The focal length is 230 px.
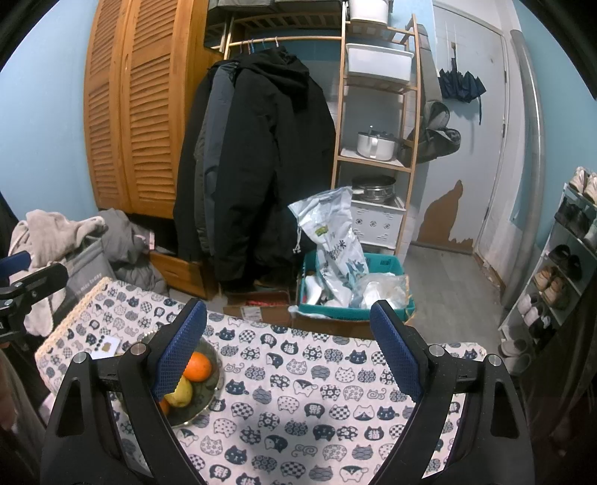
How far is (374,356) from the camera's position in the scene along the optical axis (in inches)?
17.21

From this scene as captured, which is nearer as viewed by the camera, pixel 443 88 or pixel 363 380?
pixel 363 380

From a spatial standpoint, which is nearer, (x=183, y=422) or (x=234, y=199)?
(x=183, y=422)

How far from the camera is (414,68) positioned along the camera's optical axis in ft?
1.89

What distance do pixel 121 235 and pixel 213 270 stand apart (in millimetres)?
459

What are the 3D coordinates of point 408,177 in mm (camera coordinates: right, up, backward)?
(558, 300, -946)

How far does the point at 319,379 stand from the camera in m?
0.41

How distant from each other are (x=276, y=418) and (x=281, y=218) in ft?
1.80

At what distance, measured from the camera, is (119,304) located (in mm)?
515

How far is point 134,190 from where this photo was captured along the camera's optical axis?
2.788 ft

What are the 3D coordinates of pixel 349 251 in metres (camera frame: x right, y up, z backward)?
(0.197, -0.032, -0.735)

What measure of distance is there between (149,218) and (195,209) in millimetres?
538

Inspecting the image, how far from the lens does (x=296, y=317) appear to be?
64.9cm

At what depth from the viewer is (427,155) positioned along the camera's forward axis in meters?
0.73

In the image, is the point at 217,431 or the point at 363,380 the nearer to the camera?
the point at 217,431

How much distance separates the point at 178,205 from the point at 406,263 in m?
1.42

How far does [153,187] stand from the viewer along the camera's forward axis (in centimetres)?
81.6

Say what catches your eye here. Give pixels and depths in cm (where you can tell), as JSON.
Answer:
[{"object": "bowl", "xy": [200, 395], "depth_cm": 35.3}, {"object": "pear", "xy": [180, 392]}, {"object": "shoe rack", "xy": [560, 269]}]
